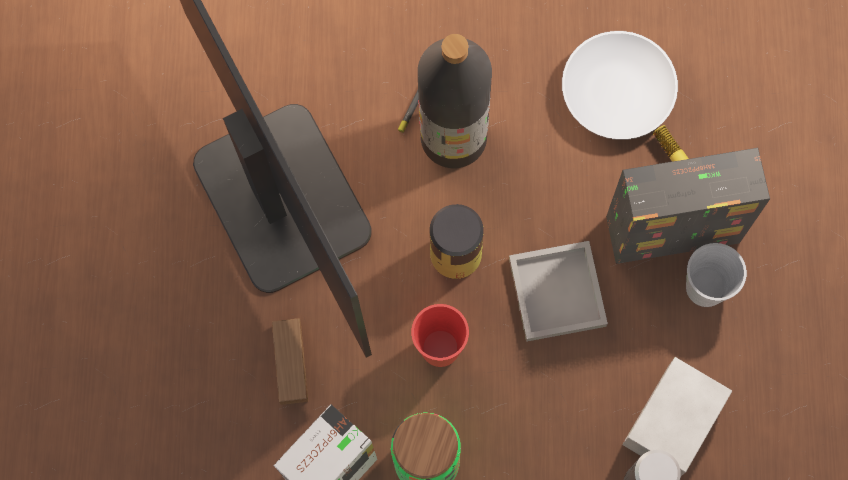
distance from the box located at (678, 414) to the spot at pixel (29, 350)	82 cm.
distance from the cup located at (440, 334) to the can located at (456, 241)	15 cm.
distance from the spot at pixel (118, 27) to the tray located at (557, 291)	69 cm.
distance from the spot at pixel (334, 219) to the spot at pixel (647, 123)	43 cm.
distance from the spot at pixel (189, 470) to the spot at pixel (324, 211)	37 cm.
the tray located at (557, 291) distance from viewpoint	200 cm.
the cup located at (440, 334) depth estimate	198 cm.
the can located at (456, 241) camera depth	189 cm.
